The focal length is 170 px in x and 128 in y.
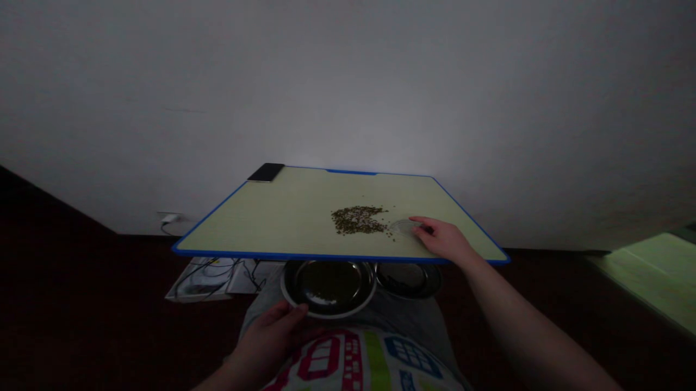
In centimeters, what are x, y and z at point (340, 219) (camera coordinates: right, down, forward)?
(-2.4, 6.9, 40.0)

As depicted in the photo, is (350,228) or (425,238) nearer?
(425,238)

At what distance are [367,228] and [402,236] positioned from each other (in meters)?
0.078

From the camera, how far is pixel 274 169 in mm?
588

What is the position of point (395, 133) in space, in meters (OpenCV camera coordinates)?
(0.158, -0.311, 0.629)

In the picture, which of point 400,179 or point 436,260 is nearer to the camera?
point 436,260

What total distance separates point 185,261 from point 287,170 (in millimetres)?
952

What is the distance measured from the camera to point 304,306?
265mm

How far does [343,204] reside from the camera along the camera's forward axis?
18.02 inches

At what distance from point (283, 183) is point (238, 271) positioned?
0.672 meters

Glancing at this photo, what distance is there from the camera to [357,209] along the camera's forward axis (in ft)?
1.442

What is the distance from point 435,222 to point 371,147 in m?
0.450

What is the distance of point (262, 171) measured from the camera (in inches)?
22.16

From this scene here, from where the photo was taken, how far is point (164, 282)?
897mm

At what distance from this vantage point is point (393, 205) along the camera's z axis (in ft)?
1.581

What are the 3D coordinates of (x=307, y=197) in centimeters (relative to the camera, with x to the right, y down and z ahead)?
(-11.9, 0.2, 47.1)

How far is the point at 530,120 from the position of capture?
602mm

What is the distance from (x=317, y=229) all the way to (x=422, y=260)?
22.7cm

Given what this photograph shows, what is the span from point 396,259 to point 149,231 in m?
1.128

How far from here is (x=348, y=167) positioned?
64.7 cm

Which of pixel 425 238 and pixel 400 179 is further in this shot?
pixel 400 179
